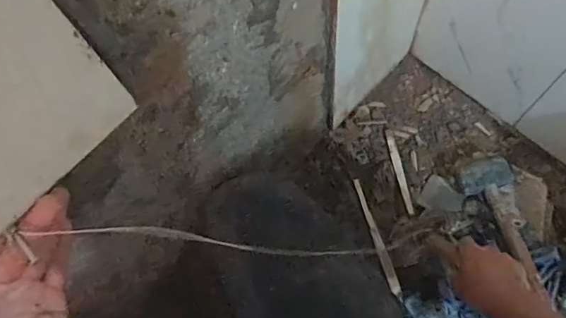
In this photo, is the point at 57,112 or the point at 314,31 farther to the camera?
the point at 314,31

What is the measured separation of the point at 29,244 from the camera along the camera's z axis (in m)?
0.363

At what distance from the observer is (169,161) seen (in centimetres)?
52.7

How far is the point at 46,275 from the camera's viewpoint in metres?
0.399

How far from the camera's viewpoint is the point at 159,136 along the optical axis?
1.566ft

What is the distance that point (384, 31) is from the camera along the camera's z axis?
0.759 meters

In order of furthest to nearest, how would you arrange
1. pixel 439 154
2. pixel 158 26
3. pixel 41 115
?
pixel 439 154 → pixel 158 26 → pixel 41 115

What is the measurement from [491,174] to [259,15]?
0.535 m

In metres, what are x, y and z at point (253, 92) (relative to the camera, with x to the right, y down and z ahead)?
(-0.035, -0.081, 0.576)

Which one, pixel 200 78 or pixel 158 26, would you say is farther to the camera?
pixel 200 78

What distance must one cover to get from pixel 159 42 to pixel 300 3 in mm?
201

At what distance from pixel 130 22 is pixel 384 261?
0.631m

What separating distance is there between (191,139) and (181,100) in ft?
0.249

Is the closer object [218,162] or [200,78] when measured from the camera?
[200,78]

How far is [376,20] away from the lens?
2.312ft

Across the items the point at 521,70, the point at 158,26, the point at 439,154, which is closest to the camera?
the point at 158,26

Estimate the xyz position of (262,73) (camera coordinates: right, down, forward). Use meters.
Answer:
(-0.024, -0.102, 0.566)

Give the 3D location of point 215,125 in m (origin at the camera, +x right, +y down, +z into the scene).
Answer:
(-0.079, -0.040, 0.558)

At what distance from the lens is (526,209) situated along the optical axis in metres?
0.833

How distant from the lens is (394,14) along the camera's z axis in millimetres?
747

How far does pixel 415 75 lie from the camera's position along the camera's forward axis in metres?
0.948

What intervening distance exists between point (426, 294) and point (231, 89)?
0.492 meters

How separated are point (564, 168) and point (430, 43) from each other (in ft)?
1.135
